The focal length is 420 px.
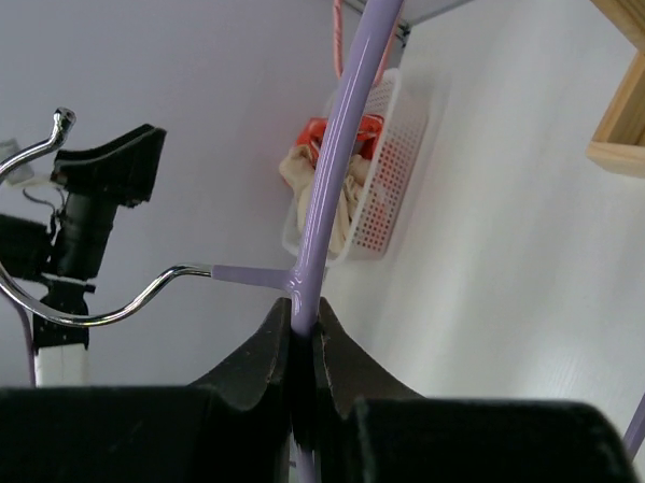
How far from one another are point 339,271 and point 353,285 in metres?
0.066

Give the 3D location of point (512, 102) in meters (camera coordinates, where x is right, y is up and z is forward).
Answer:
(0.269, 0.197, 0.602)

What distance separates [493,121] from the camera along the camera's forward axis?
0.622 meters

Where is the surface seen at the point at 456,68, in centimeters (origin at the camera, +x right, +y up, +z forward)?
(23.0, 29.9, 73.3)

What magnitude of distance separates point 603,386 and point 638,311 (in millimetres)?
79

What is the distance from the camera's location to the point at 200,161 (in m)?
0.830

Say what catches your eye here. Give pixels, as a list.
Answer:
- bare lavender hanger [336, 168]

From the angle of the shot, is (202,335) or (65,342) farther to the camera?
(202,335)

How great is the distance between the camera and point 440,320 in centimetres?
60.1

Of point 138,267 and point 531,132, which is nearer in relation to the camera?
point 531,132

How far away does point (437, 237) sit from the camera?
653mm

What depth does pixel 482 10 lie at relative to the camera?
71.3 centimetres

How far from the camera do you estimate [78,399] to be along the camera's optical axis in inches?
1.34

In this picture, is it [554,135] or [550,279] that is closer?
[550,279]

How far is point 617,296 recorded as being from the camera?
416mm

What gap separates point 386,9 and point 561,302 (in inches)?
18.19

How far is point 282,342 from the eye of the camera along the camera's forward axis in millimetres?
99

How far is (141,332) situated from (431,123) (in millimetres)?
686
